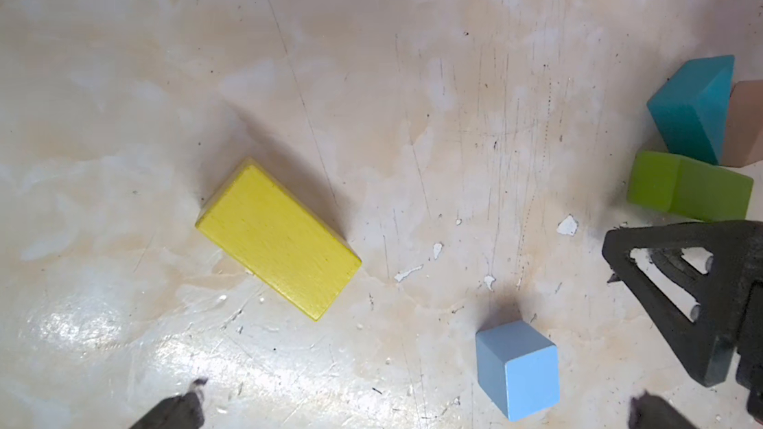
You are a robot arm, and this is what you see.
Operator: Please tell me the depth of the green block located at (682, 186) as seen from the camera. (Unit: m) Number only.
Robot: 0.246
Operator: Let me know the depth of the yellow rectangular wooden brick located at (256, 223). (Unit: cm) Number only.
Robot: 17.2
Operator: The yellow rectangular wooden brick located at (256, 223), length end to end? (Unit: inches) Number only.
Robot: 2.3
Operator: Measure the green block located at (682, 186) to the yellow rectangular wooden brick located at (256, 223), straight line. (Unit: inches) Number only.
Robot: 8.5
